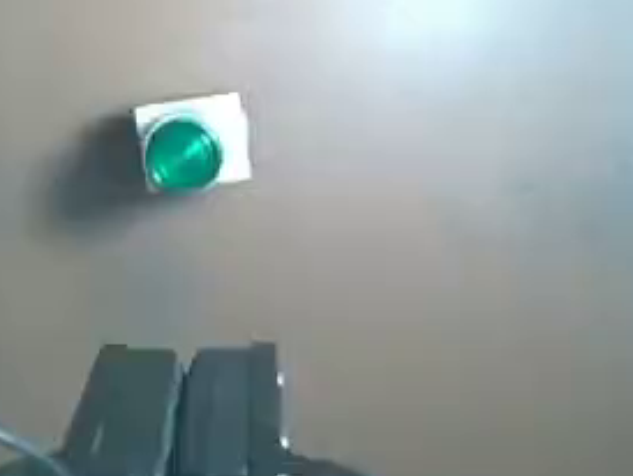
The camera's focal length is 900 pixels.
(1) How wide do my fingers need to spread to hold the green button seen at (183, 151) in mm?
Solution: 23
